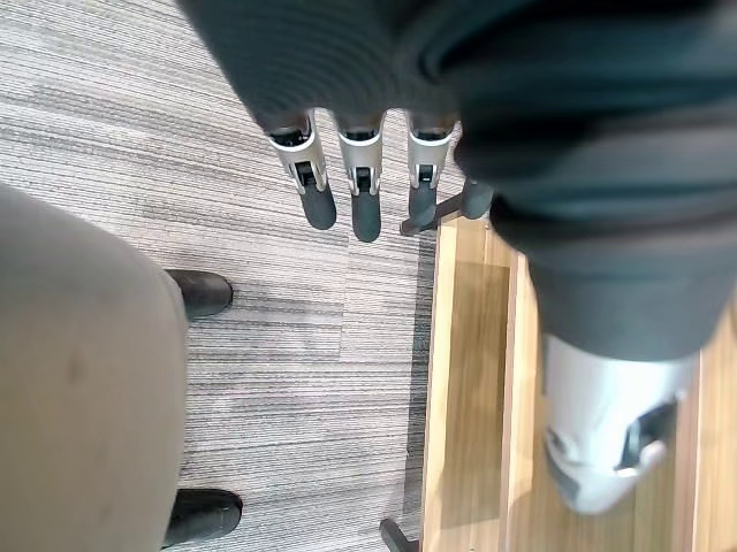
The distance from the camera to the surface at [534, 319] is 37.6 centimetres.
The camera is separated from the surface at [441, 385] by 53.7 centimetres.
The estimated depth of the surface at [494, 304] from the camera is 56.6 centimetres.
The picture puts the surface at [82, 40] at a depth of 44.5 centimetres.
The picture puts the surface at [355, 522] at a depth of 58.4 centimetres.
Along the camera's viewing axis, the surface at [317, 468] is 56.1 centimetres out.
